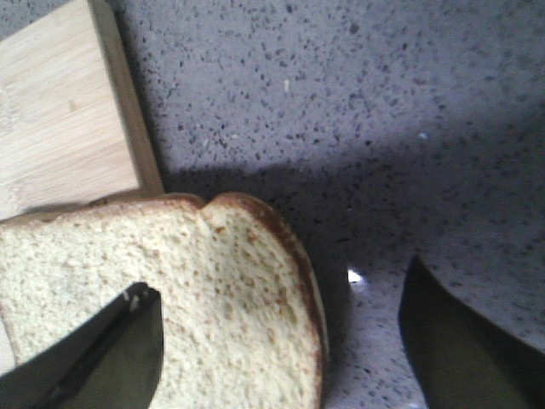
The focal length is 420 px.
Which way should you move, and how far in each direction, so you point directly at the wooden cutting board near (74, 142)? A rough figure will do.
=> For the TCP to aim directly at the wooden cutting board near (74, 142), the required in-plane correction is 9 centimetres left and 3 centimetres up.
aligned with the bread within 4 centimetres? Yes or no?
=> yes
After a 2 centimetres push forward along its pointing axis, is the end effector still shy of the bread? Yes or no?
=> yes
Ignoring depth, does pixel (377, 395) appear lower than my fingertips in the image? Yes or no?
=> Yes.
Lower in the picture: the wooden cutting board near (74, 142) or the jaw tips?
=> The jaw tips are lower in the picture.
